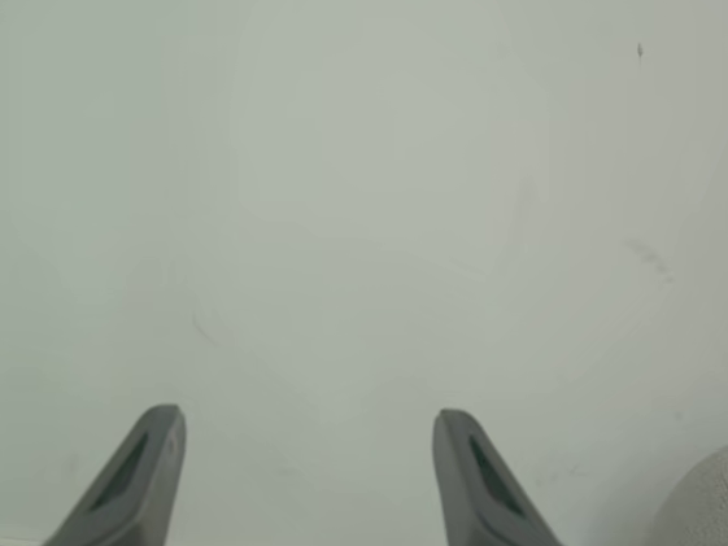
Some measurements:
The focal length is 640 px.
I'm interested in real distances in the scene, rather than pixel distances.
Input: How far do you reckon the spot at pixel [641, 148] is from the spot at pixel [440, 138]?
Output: 16.1 cm.
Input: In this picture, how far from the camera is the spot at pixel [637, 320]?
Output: 58.2 cm.
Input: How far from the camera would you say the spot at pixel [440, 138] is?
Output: 57.3 cm.
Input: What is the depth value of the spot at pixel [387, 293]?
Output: 61.4 cm.
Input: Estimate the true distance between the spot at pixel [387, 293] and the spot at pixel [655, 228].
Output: 23.5 cm.
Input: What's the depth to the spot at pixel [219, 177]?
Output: 61.3 cm.
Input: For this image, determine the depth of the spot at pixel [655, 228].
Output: 56.1 cm.
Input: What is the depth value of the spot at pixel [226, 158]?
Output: 60.7 cm.
